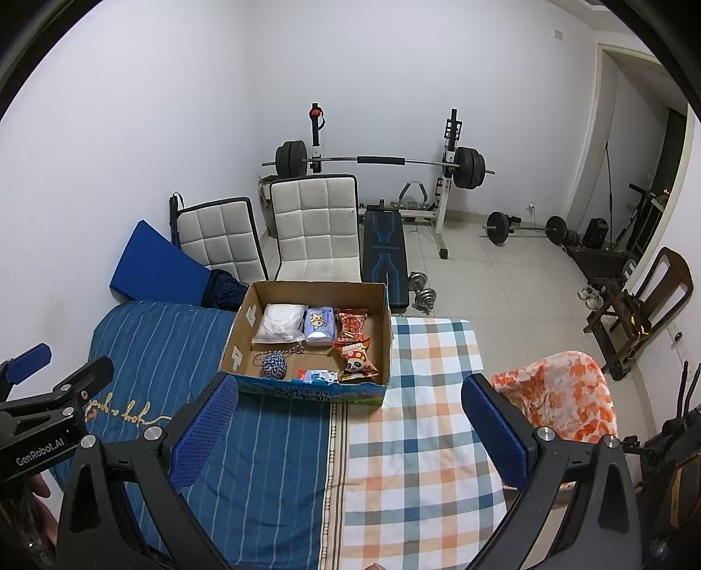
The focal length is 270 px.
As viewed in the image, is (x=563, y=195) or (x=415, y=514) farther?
(x=563, y=195)

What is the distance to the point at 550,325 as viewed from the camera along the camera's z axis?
149.0 cm

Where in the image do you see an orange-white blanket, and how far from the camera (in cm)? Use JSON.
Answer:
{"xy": [560, 394], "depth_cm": 47.8}

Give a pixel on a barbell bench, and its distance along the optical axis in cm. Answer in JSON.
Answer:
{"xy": [381, 245], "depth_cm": 177.8}

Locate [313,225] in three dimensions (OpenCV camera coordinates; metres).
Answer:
(-0.166, -0.334, 1.215)

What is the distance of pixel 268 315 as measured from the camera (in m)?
0.619

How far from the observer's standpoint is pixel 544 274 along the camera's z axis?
1840mm

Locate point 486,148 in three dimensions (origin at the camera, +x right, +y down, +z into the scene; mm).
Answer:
(1135, -1227, 1776)

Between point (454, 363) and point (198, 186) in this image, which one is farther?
point (198, 186)

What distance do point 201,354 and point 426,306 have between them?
1.297 m

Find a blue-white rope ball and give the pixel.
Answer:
(274,366)

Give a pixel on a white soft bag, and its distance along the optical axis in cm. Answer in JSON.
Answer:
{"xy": [280, 329], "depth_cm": 59.5}

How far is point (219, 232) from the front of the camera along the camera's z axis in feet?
3.477

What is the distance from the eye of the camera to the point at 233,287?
3.653 ft

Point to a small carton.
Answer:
(317, 375)

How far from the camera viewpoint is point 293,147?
1619 millimetres

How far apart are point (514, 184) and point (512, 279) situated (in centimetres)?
93.7

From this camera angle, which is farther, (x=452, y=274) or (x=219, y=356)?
(x=452, y=274)

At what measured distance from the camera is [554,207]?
2.041m

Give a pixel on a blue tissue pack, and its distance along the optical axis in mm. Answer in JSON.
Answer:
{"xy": [319, 329], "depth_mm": 621}

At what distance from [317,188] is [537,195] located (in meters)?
2.205

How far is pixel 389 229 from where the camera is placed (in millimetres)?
1880

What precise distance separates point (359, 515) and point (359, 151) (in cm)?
219.0
